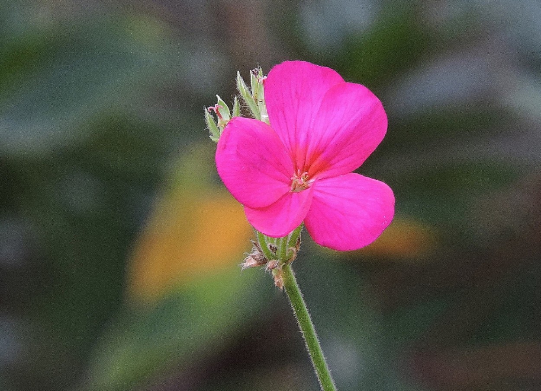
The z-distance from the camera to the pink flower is 155 mm.
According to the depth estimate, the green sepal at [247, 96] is 161 mm from the camera.
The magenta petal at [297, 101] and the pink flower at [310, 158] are 12 mm apart.
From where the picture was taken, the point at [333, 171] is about 153 mm away.
